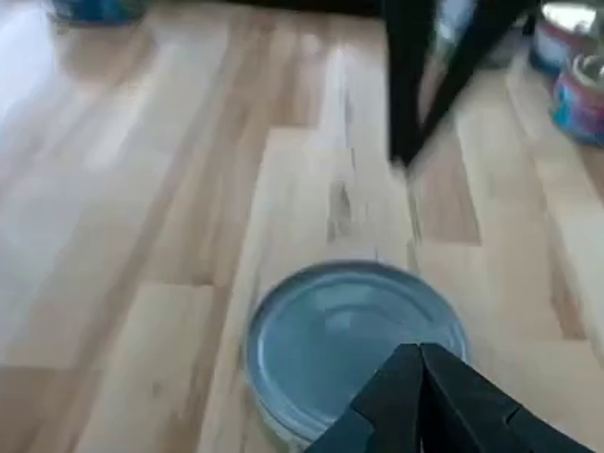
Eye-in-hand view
How far does the silver-lidded can located at (x=578, y=25) lie from the point of view of this shot? A rough figure will do.
=> The silver-lidded can located at (x=578, y=25) lies at roughly 16 in from the camera.
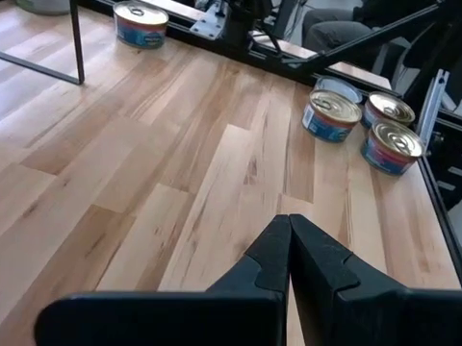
How far does the blue-labelled can located at (x=332, y=114) lie from the point of view of this shot? A rough figure will do.
=> The blue-labelled can located at (x=332, y=114) lies at roughly 18 in from the camera.
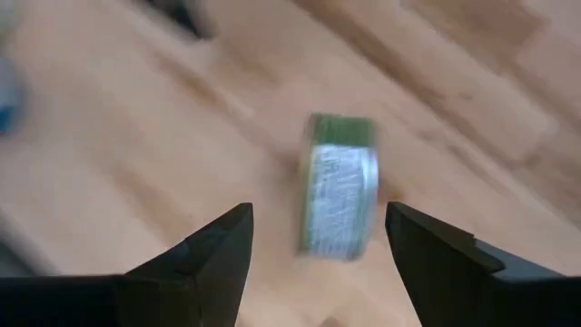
How far does the green albacore tuna can located at (x=339, y=158) lie from the point of view of this shot? A rough figure will do.
=> The green albacore tuna can located at (x=339, y=158) lies at roughly 5 in from the camera.
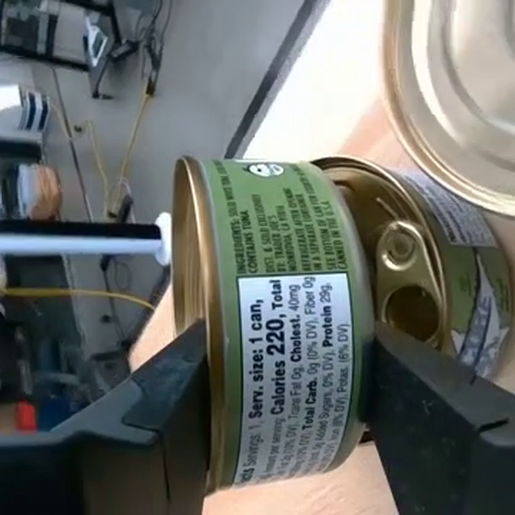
How far does the green-labelled can located at (x=269, y=263) lie from the point of view of this shot? A rough figure will do.
=> The green-labelled can located at (x=269, y=263) lies at roughly 3 in from the camera.
